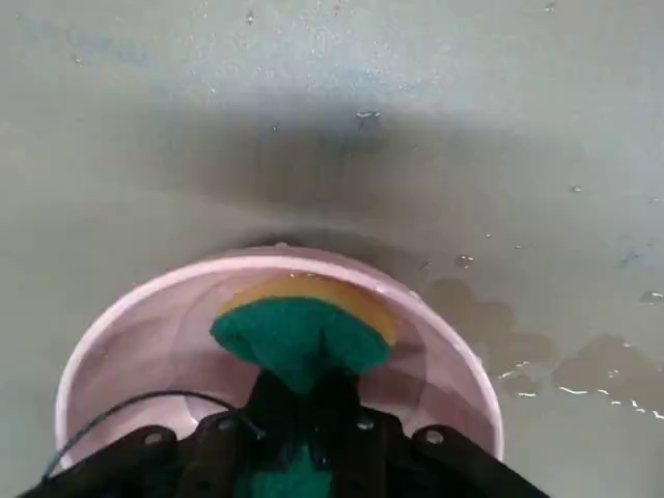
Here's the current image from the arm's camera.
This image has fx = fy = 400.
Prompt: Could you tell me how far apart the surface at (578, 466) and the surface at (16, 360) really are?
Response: 26.6 centimetres

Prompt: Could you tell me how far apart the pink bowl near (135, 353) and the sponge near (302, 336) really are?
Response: 6.4 centimetres

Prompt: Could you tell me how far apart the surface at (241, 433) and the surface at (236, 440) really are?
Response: 0.6 centimetres

